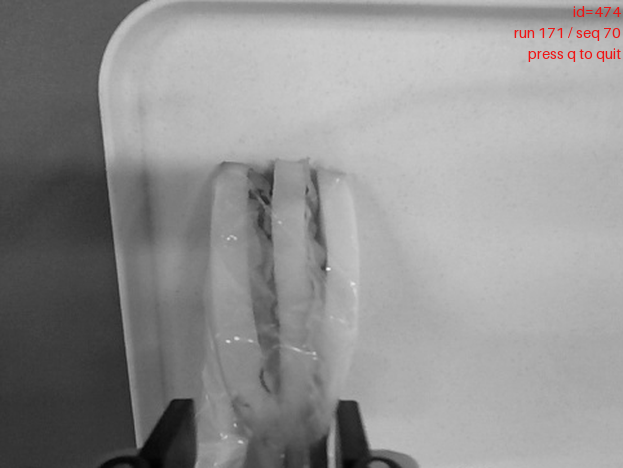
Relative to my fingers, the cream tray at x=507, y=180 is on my right.
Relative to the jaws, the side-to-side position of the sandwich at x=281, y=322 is 0.6 cm to the right.
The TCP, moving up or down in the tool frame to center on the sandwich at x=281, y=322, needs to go 3.8 cm up.
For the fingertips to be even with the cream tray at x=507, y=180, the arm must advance 4.1 cm.
